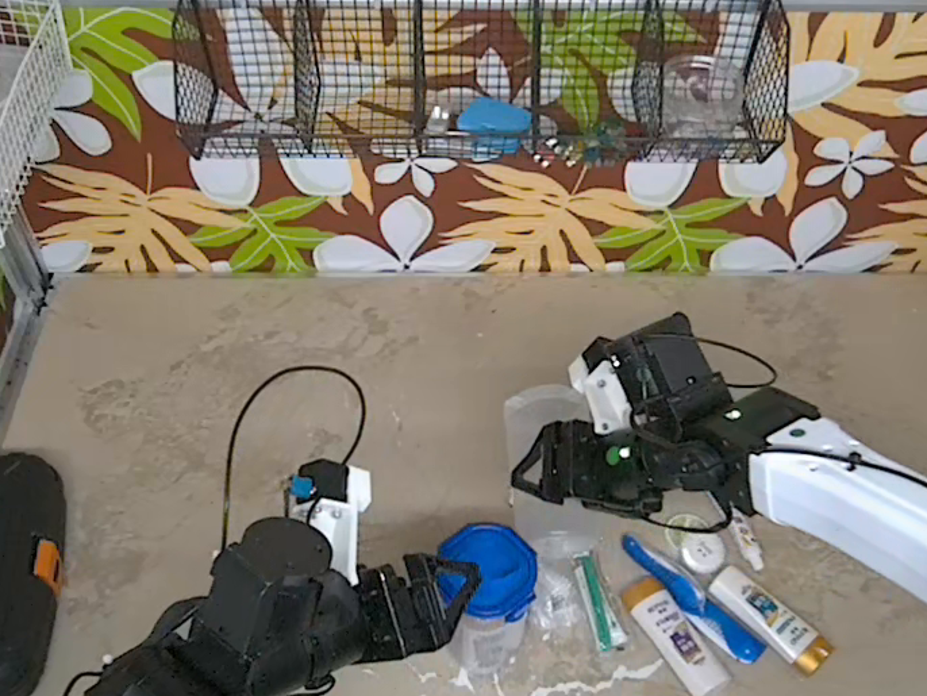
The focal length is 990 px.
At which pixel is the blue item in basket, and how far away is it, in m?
(492, 125), 0.961 m
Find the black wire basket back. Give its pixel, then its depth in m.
(422, 50), 0.988 m
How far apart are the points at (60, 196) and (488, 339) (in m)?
0.541
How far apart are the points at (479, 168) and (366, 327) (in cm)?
22.9
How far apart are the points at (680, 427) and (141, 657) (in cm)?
39.1
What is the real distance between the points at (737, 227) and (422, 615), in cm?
73.0
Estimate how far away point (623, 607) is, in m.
0.944
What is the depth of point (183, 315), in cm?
120.7
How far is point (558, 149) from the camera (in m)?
0.960
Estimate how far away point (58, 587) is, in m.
0.955
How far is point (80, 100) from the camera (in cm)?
107.7
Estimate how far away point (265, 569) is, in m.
0.582
